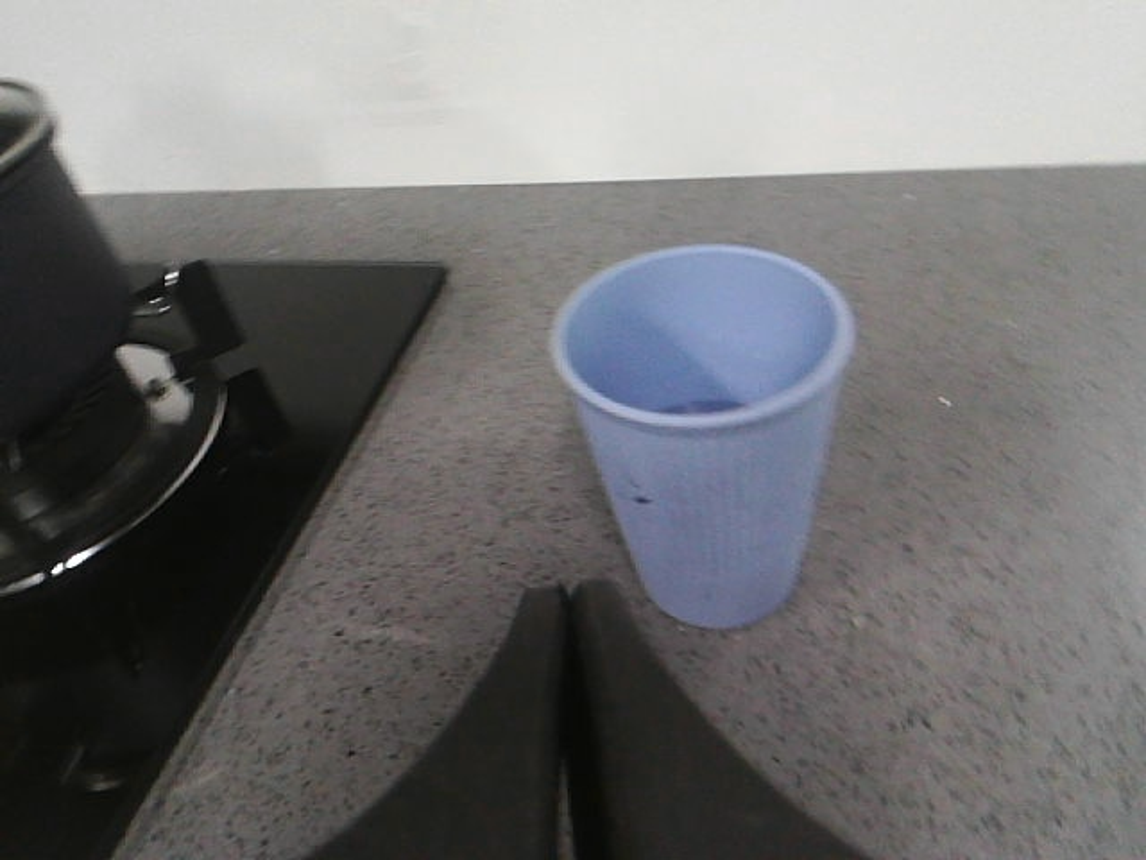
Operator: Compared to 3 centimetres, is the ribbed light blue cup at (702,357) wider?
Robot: yes
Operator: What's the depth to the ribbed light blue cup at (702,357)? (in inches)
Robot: 11.6 inches
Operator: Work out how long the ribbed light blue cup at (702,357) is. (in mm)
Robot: 113 millimetres
